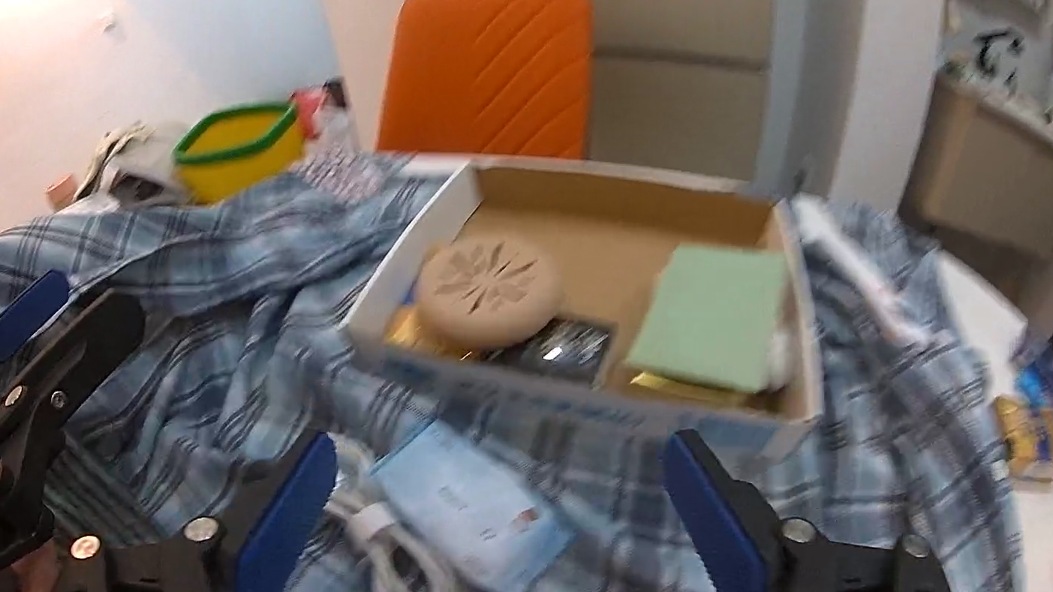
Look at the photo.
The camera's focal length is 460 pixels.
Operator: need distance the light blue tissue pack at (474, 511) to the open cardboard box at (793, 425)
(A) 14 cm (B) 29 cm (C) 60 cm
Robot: A
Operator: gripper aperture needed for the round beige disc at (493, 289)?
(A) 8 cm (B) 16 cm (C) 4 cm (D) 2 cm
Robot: A
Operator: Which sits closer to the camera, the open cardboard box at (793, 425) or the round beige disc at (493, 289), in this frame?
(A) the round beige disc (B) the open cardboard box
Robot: B
